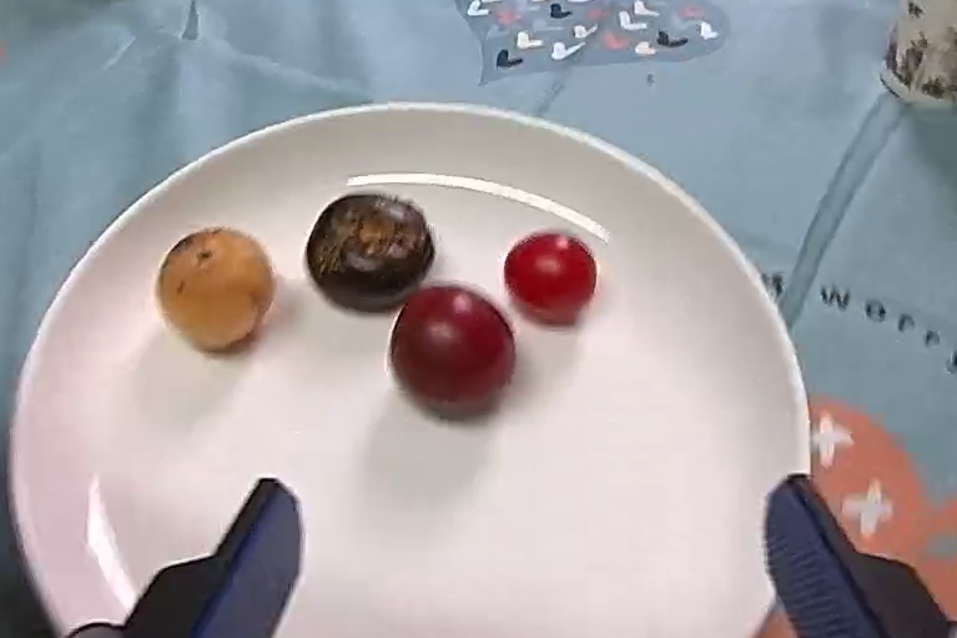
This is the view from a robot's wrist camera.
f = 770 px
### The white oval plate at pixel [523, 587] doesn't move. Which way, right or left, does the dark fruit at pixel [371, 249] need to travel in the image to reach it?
right

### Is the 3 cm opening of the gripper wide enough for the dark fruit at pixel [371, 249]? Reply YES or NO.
NO

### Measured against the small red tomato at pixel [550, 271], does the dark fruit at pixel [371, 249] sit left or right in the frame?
left

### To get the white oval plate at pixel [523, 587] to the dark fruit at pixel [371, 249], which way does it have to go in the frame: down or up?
up

